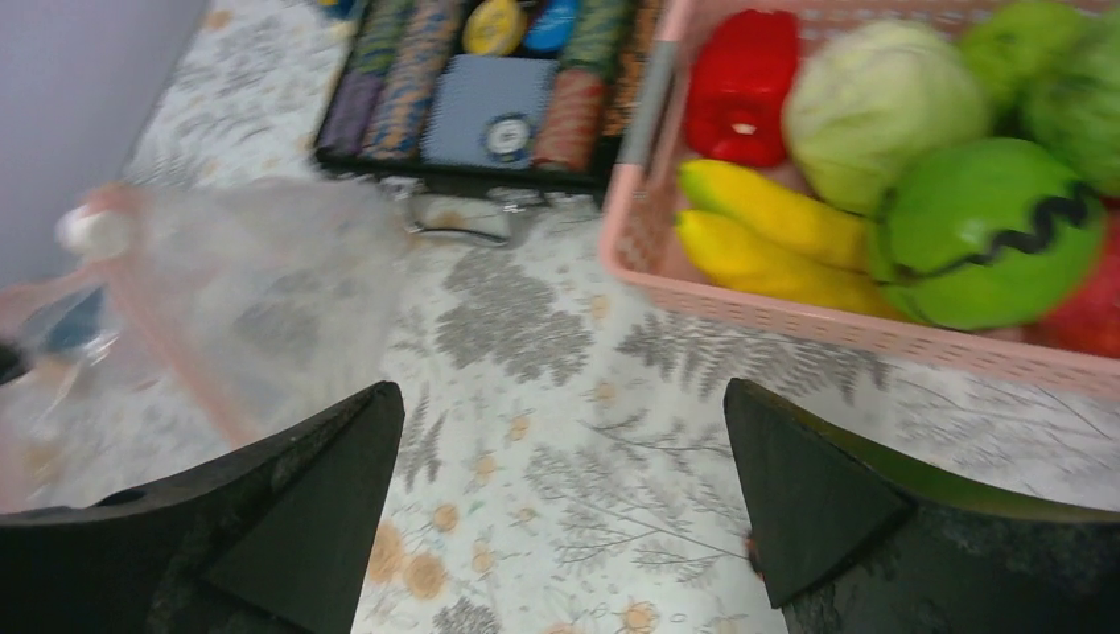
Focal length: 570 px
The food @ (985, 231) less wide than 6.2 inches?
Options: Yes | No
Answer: Yes
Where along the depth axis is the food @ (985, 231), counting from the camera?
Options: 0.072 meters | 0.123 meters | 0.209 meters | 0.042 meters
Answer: 0.209 meters
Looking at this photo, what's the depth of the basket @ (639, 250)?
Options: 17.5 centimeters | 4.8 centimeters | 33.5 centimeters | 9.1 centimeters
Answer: 33.5 centimeters
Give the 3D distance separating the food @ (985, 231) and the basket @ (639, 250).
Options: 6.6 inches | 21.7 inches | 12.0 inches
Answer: 6.6 inches
